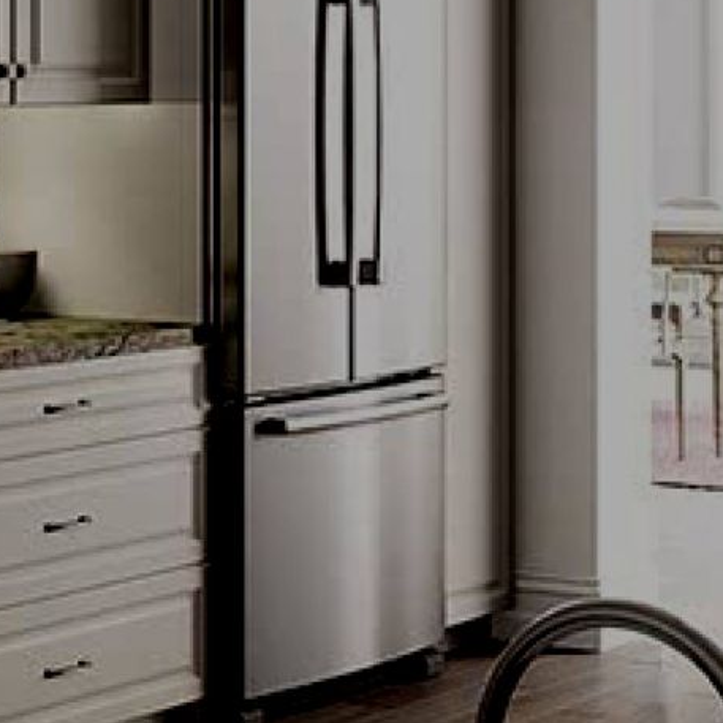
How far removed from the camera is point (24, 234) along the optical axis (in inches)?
313

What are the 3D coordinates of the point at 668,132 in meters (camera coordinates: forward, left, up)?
(16.33, -1.34, 1.00)

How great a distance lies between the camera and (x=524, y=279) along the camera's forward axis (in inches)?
357

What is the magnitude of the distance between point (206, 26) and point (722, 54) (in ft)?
28.6

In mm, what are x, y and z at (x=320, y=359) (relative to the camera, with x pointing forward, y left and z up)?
(7955, 88, 3)

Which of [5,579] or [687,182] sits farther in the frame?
[687,182]

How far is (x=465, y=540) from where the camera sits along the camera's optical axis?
890 cm

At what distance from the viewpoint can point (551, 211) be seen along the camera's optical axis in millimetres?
8998

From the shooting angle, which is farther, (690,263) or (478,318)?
(690,263)

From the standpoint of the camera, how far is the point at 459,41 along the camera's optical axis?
8.75 meters

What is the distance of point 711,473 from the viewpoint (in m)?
12.9

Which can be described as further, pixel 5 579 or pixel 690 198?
pixel 690 198

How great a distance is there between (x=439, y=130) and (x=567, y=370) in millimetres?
833

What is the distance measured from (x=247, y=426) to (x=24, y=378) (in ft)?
2.62

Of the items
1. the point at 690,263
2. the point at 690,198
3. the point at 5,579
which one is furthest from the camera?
the point at 690,198

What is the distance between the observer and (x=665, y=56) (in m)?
16.3

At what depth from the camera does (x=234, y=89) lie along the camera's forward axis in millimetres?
7626

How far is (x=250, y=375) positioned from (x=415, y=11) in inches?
41.6

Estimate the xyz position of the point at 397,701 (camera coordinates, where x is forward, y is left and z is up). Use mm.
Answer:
(8235, -80, -749)

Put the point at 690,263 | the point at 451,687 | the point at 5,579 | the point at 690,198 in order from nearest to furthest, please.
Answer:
the point at 5,579, the point at 451,687, the point at 690,263, the point at 690,198

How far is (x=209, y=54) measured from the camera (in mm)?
7629

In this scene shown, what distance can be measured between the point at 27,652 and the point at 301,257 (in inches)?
47.1

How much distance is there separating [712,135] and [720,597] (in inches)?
247
